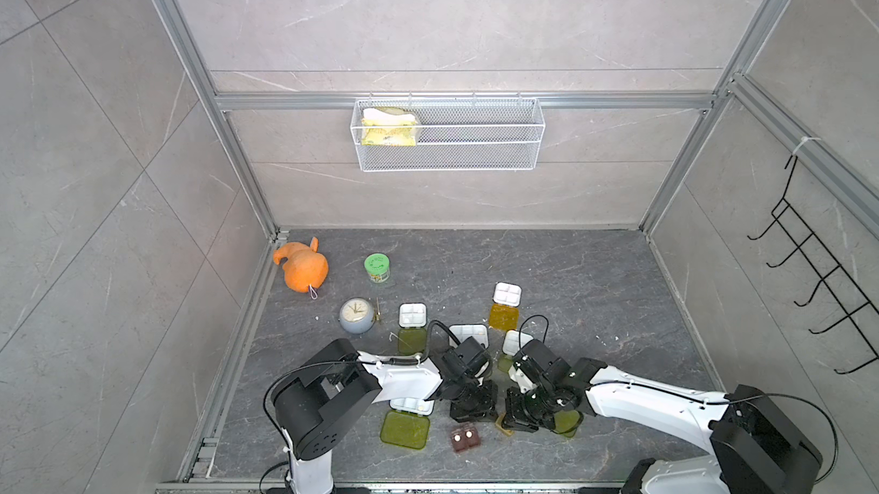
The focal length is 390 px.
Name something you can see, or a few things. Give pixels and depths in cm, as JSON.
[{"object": "green lidded round jar", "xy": [377, 265], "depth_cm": 107.8}, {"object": "orange plush toy", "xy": [305, 268], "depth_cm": 103.0}, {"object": "amber pillbox at back", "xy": [504, 313], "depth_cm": 104.0}]
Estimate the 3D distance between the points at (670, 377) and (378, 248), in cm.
83.3
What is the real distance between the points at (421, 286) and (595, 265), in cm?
50.8
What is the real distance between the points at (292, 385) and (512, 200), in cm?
87.3
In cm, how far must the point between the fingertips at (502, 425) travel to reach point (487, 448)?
5.7
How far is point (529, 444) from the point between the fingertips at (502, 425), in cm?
7.3
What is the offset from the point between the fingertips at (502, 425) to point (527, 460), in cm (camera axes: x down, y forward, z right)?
6.5, -1.8, 4.8
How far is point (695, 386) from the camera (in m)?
0.91
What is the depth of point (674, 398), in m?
0.51
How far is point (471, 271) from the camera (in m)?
1.13
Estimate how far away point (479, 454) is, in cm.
81.9
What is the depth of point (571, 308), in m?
1.05
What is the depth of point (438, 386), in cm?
65.1
